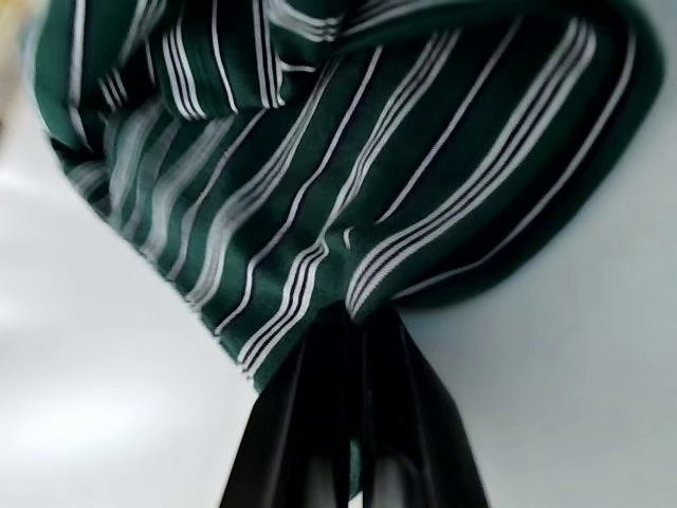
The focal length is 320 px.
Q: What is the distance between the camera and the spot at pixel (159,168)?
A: Looking through the camera, the spot at pixel (159,168) is about 15.7 centimetres away.
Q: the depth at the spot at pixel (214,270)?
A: The estimated depth of the spot at pixel (214,270) from the camera is 12.6 centimetres.
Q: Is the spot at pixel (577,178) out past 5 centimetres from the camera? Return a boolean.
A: True
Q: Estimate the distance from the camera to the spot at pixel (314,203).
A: The estimated depth of the spot at pixel (314,203) from the camera is 10.9 centimetres.
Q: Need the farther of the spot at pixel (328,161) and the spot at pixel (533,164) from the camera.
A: Looking at the spot at pixel (328,161) and the spot at pixel (533,164), the one further back is the spot at pixel (328,161).
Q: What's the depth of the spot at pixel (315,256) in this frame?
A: The distance between the camera and the spot at pixel (315,256) comes out to 10.3 centimetres.
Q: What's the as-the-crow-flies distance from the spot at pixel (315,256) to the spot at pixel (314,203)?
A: Going straight from the spot at pixel (315,256) to the spot at pixel (314,203) covers 1.9 centimetres.
